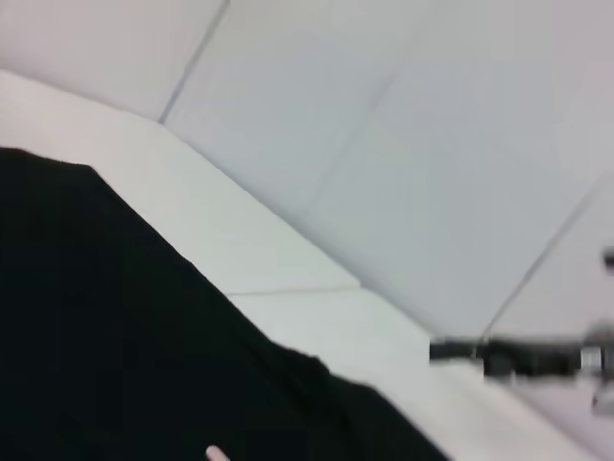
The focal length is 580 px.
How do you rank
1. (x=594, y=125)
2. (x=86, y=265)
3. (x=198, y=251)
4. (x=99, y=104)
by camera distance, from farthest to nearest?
(x=99, y=104)
(x=594, y=125)
(x=198, y=251)
(x=86, y=265)

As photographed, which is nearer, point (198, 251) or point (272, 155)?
point (198, 251)

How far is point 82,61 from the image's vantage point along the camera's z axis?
1.00 metres

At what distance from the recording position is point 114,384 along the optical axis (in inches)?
16.05

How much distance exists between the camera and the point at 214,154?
1143mm

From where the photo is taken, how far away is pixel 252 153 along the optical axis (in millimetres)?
1108

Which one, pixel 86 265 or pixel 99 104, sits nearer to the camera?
pixel 86 265

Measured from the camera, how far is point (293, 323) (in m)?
0.68

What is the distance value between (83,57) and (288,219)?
44.6cm

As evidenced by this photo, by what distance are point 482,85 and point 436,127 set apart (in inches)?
3.68

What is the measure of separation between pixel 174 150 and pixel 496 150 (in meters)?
0.55

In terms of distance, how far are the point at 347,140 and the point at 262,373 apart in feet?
1.94

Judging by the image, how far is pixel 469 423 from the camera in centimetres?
69.7

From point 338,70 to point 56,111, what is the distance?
1.551 ft

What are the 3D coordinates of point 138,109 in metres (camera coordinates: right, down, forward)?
(-0.313, -0.242, 1.135)

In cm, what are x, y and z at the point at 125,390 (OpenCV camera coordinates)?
(-12.2, 10.8, 40.8)

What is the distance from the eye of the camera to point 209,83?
3.770 ft

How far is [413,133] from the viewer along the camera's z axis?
979 mm

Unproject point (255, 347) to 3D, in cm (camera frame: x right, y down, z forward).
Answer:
(-4.3, 10.9, 56.2)

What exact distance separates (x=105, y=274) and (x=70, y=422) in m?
0.20

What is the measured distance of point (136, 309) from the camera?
51.0 cm

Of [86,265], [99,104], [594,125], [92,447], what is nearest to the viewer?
[92,447]

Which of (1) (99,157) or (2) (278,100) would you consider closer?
(1) (99,157)
